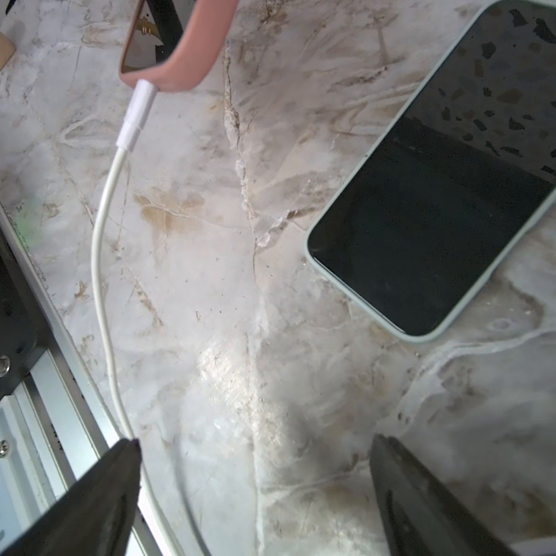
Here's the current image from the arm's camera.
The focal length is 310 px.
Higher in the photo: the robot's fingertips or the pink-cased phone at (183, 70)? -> In the photo, the pink-cased phone at (183, 70) appears higher than the robot's fingertips.
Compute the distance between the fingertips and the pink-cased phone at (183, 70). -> About 4.3 inches straight-line.
